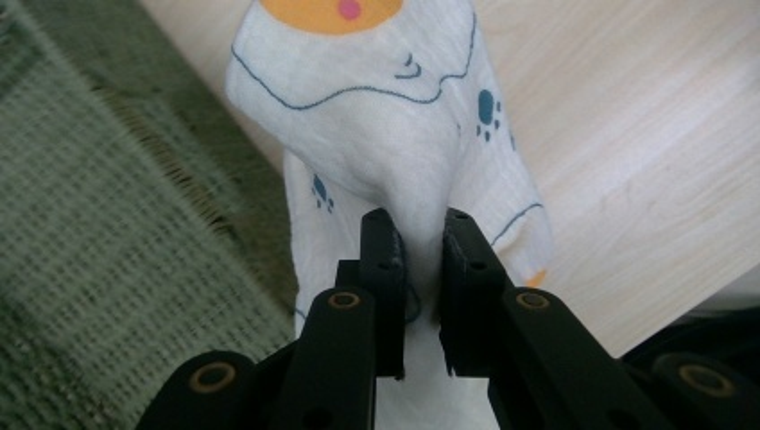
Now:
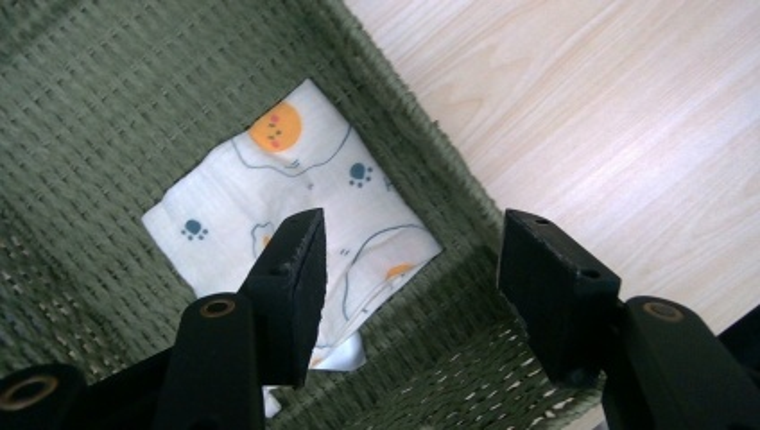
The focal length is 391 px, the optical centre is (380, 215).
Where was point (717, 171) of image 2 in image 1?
[588, 229]
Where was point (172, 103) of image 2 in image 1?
[97, 174]
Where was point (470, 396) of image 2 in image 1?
out of view
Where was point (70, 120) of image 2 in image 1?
[16, 190]
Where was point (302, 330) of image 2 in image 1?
on the gripper
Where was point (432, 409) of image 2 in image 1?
out of view
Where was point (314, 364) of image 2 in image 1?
hidden
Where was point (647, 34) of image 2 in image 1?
[518, 101]
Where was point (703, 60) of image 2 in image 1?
[573, 124]
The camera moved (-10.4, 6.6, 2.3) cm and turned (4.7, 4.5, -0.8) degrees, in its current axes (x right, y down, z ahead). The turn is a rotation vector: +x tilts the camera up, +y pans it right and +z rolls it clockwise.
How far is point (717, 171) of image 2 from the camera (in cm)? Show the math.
In image 1: (588, 229)
Lens distortion: small
With the camera's turn undone = (588, 229) rotated by (-4.7, -4.5, 0.8) degrees = (551, 263)
Disparity in x = 551 - 717 = -166 px
Pixels from centre = 551 - 380 = 171 px
Depth = (focal length * move right - pixels from centre * move ahead) / disparity = (391 * (-10.4) - 171 * 2.3) / (-166) = (-4066.4 - 393.3) / (-166) = -4459.7 / (-166) = 26.9 cm
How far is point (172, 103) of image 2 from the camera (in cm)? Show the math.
In image 1: (97, 174)
Lens distortion: small
With the camera's turn undone = (97, 174) rotated by (-4.7, -4.5, 0.8) degrees = (50, 200)
Disparity in x = 50 - 172 = -122 px
Pixels from centre = 50 - 380 = -330 px
Depth = (focal length * move right - pixels from centre * move ahead) / disparity = (391 * (-10.4) - (-330) * 2.3) / (-122) = (-4066.4 - (-759)) / (-122) = -3307.4 / (-122) = 27.1 cm
